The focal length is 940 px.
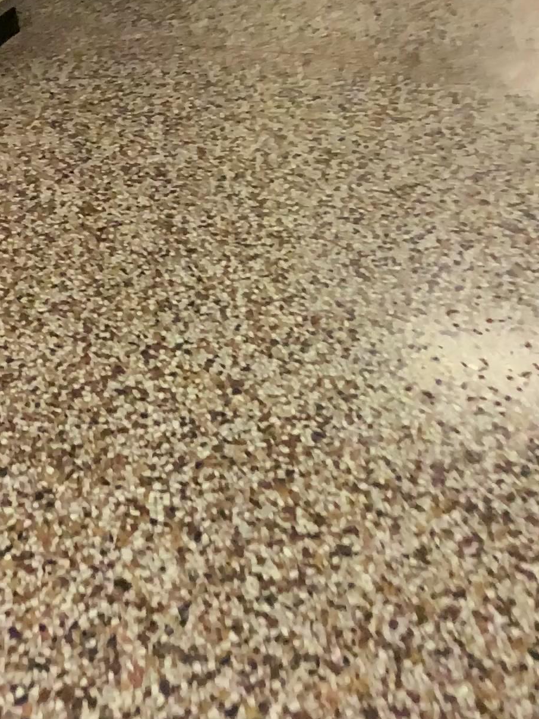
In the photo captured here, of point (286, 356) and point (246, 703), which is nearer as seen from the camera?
point (246, 703)

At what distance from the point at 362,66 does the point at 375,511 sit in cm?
176

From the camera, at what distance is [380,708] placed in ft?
4.08

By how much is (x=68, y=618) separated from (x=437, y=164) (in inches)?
58.4

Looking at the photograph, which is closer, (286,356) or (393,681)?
(393,681)

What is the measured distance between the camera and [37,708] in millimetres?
1272

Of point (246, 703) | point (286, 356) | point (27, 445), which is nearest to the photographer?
point (246, 703)

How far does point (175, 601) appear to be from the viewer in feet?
4.59

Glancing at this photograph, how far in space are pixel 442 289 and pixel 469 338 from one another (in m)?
0.17

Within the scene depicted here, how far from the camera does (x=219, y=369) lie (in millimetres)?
1794

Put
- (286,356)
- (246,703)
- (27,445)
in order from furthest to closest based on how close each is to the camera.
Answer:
1. (286,356)
2. (27,445)
3. (246,703)

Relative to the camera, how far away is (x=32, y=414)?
173 centimetres

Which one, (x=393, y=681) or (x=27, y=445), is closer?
(x=393, y=681)

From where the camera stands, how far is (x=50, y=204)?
2313 millimetres

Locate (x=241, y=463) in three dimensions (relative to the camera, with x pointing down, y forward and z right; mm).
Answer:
(176, 1604, -47)

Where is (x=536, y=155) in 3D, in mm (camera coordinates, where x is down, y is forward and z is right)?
(-507, 2354, 662)

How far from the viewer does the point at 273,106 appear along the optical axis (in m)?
2.66

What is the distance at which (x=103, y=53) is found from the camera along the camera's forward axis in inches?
120

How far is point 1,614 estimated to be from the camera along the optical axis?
139cm

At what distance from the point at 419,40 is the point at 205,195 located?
3.64 ft

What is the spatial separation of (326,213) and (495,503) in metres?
0.94

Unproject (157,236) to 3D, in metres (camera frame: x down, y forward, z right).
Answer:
(-0.28, 2.17, -0.26)

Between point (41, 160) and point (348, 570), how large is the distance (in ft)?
5.06
